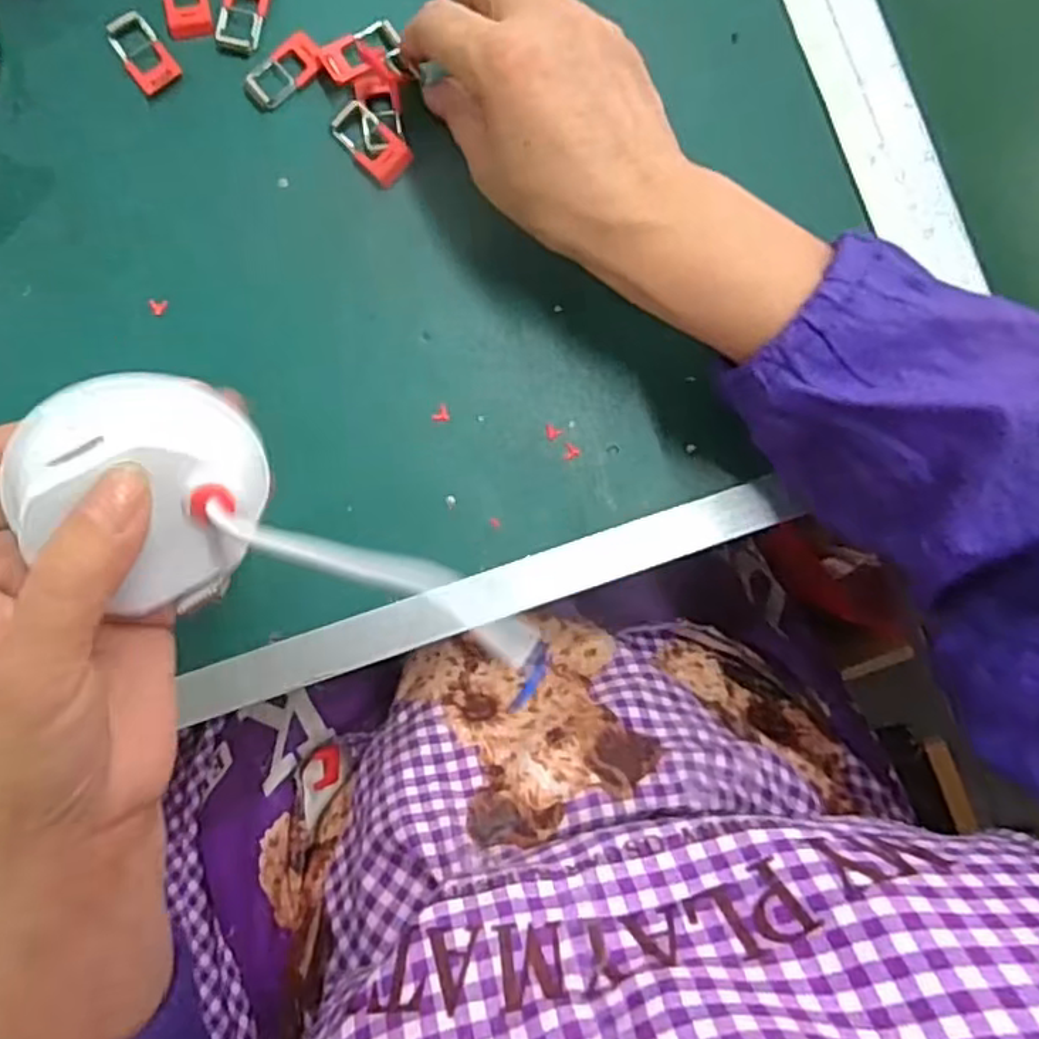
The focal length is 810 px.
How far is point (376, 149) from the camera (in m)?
0.34
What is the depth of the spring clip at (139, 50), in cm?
34.2
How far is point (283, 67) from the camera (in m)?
0.34
